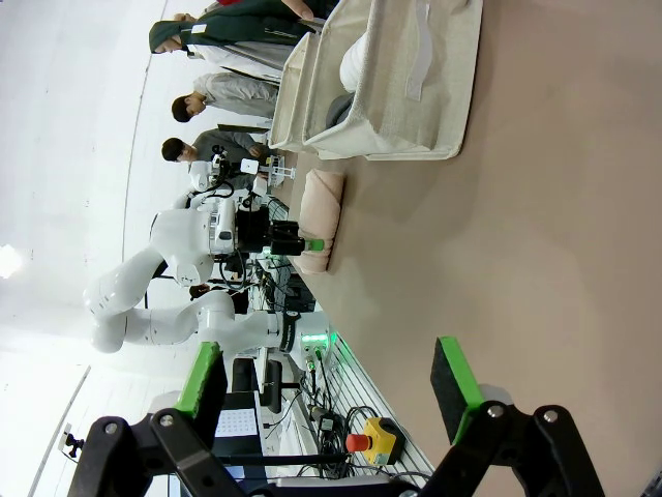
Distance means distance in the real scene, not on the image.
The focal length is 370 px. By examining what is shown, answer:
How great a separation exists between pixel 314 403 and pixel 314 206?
2.482 feet

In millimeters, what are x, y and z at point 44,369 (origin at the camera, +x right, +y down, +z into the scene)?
(-3222, 1275, 3176)

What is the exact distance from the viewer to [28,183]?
12.201ft

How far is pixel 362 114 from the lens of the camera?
338mm

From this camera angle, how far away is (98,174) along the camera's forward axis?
415.5cm

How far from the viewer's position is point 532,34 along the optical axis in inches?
10.74

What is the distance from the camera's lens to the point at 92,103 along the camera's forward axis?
395.1 cm

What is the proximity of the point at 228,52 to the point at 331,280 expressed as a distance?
6.173 feet

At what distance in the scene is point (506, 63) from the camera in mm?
311

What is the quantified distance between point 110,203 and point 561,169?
5.11 meters

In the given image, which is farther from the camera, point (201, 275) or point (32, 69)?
point (32, 69)

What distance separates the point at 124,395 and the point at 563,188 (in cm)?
414.8

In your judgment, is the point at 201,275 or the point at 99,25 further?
the point at 99,25

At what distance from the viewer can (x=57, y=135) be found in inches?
149.72

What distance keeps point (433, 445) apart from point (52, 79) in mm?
5677

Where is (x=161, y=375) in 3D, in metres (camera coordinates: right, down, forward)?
(-1.932, 1.361, 3.803)

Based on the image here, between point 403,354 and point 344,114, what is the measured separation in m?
0.36

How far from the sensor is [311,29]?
196.9 cm

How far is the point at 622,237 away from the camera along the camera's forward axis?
0.20 metres

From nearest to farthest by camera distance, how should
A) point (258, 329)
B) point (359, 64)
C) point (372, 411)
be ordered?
point (359, 64)
point (372, 411)
point (258, 329)

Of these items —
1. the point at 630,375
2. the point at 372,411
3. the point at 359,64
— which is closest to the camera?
the point at 630,375

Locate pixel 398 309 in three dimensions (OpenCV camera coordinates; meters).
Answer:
(0.087, 0.070, 0.479)

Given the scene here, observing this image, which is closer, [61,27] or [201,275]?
[201,275]
